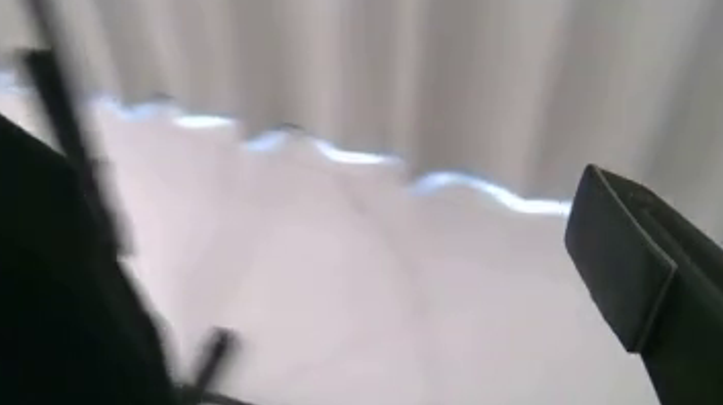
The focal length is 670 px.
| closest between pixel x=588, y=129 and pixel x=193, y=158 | pixel x=588, y=129 |
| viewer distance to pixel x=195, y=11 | 1.30 metres |
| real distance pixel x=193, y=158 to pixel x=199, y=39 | 0.28 metres |
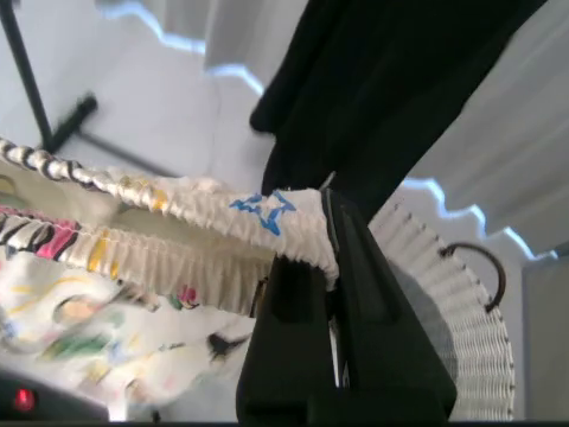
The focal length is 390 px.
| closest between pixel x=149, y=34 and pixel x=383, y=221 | pixel x=383, y=221 |
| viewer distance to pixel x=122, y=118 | 1.15 metres |
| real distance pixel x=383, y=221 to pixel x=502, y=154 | 0.66 metres |
